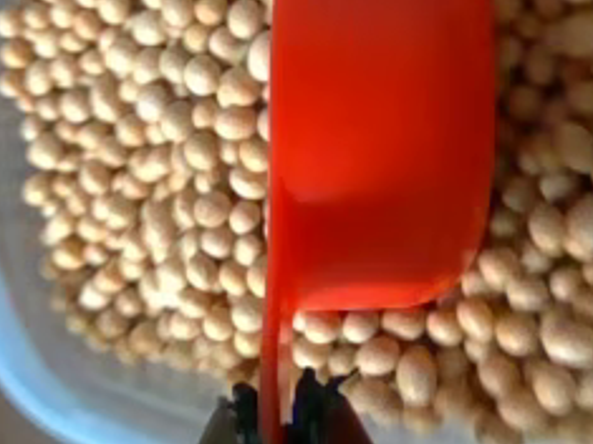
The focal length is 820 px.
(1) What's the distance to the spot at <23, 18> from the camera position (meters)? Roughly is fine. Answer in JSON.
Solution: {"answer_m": 0.16}
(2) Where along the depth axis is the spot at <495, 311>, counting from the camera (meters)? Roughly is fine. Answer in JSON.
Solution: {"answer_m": 0.13}
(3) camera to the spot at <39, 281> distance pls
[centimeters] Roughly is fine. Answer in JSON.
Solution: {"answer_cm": 18}
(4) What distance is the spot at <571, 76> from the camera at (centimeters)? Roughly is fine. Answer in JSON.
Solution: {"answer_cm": 12}
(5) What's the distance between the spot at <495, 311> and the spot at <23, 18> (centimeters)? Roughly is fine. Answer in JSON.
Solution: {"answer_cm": 11}
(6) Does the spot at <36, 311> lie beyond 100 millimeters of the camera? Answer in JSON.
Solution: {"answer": true}
